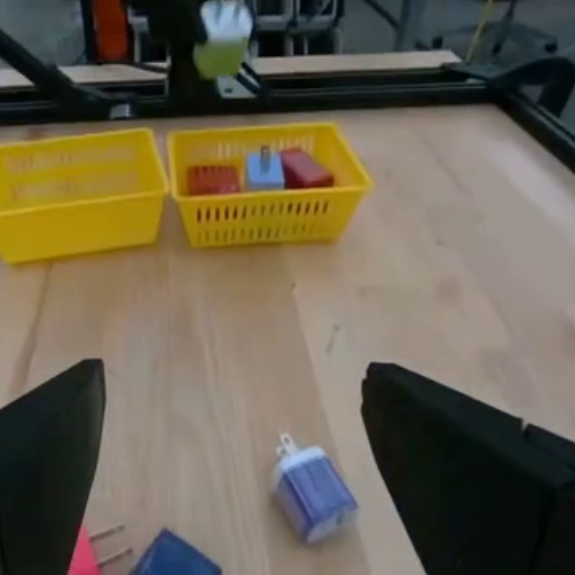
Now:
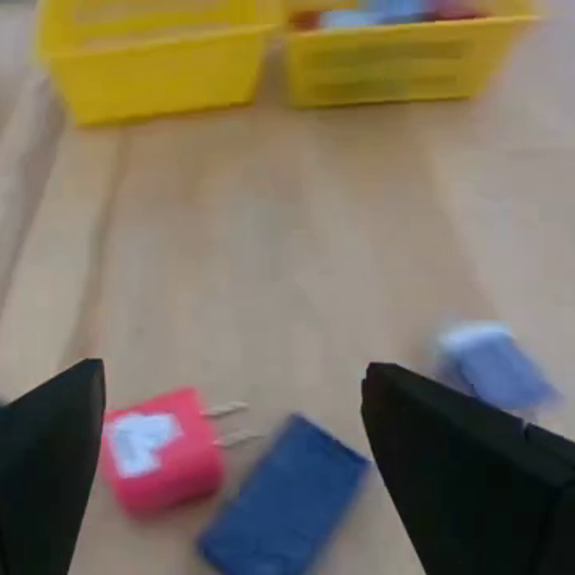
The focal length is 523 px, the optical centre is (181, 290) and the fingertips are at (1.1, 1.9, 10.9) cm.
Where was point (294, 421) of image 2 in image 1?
[164, 534]
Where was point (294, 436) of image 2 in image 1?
[163, 545]
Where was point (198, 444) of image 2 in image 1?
[87, 562]
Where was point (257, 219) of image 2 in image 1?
[152, 348]
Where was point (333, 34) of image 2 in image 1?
[217, 198]
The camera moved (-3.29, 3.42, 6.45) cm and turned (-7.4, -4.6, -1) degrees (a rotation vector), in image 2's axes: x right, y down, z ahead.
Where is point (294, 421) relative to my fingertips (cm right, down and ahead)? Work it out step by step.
Same point in image 1: (164, 534)
Lens distortion: small
Without the rotation = (164, 534) rotated by (7.4, 4.6, 1) degrees = (202, 456)
Disparity in x = 202 - 294 = -92 px
Pixels from centre = 202 - 181 = 21 px
Depth = (focal length * move right - pixels from centre * move ahead) / disparity = (523 * (-3.29) - 21 * 6.45) / (-92) = (-1720.67 - 135.45) / (-92) = -1856.12 / (-92) = 20.2 cm
Right of the camera = (x - centre x) * depth / focal length = (294 - 181) * 20.2 / 523 = 4.4 cm
Down from the camera = (y - centre y) * depth / focal length = (421 - 290) * 20.2 / 523 = 5.1 cm
Offset = (right, down, depth) - fingertips = (4.4, 5.1, 20.2) - (1.1, 1.9, 10.9) = (3.3, 3.2, 9.3) cm
Between the fingers? no
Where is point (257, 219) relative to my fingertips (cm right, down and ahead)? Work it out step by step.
Same point in image 1: (152, 348)
Lens distortion: small
Without the rotation = (152, 348) rotated by (7.4, 4.6, 1) degrees = (194, 280)
Disparity in x = 194 - 257 = -63 px
Pixels from centre = 194 - 181 = 13 px
Depth = (focal length * move right - pixels from centre * move ahead) / disparity = (523 * (-3.29) - 13 * 6.45) / (-63) = (-1720.67 - 83.85) / (-63) = -1804.52 / (-63) = 28.6 cm
Right of the camera = (x - centre x) * depth / focal length = (257 - 181) * 28.6 / 523 = 4.2 cm
Down from the camera = (y - centre y) * depth / focal length = (219 - 290) * 28.6 / 523 = -3.9 cm
Offset = (right, down, depth) - fingertips = (4.2, -3.9, 28.6) - (1.1, 1.9, 10.9) = (3.1, -5.8, 17.7) cm
Between the fingers? no
